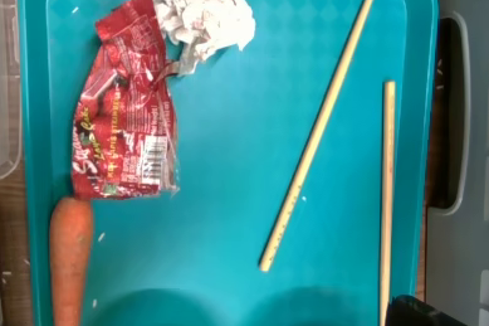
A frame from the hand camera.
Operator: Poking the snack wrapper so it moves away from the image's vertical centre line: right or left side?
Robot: right
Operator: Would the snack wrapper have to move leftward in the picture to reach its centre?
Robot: no
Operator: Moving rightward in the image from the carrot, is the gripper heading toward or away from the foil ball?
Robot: toward
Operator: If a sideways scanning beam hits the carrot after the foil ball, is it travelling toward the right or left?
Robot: left
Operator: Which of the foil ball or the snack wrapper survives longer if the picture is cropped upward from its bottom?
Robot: the foil ball
